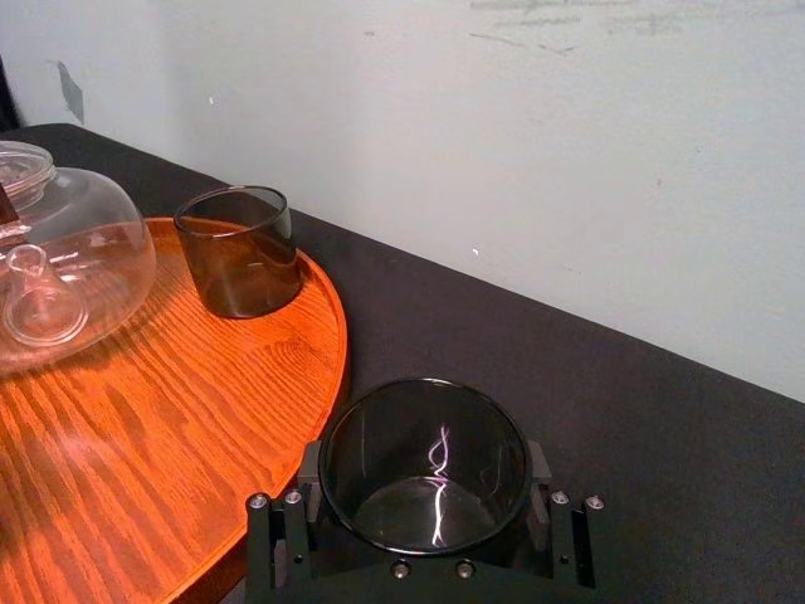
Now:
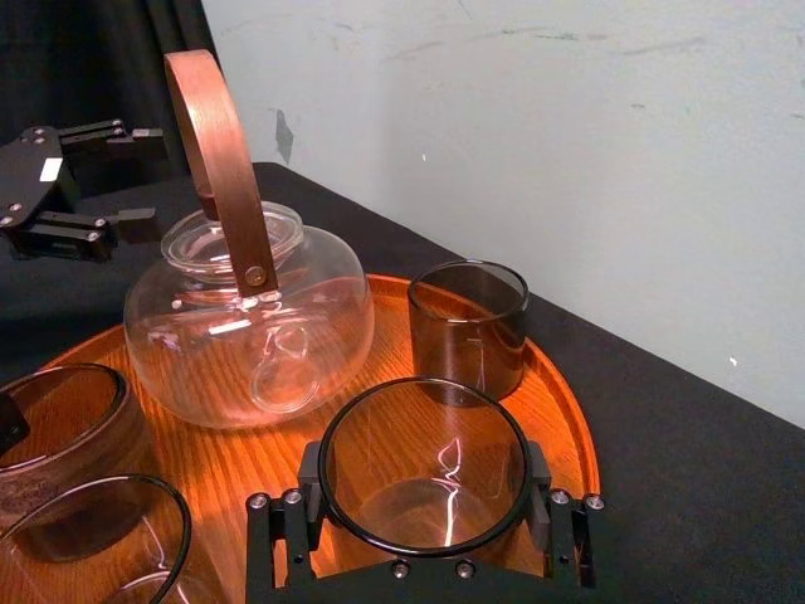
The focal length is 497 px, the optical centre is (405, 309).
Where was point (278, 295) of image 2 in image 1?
[24, 228]
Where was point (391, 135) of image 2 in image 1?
[177, 81]
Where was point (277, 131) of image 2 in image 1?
[63, 87]
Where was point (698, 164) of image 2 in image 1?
[420, 82]
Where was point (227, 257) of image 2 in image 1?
out of view
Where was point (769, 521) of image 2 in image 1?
[485, 363]
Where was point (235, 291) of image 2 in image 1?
out of view
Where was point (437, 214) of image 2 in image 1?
[234, 158]
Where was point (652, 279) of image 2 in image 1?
[409, 191]
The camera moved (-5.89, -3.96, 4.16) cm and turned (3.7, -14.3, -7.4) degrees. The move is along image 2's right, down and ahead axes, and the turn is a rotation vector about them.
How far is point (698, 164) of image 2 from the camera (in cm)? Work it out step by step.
Match in image 1: (420, 82)
Lens distortion: small
Without the rotation = (420, 82) rotated by (-3.7, 14.3, 7.4) degrees = (574, 122)
Shift in x = 574 - 698 = -124 px
Pixels from centre = 574 - 405 = 169 px
Depth = (focal length · move right - pixels from centre · move ahead) / shift = (497 · (-5.89) - 169 · 4.16) / (-124) = (-2927.33 - 703.04) / (-124) = -3630.37 / (-124) = 29.3 cm
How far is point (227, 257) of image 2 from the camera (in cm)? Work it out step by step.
Match in image 1: out of view, so can't triangulate
Depth by eye ≈ 27.3 cm
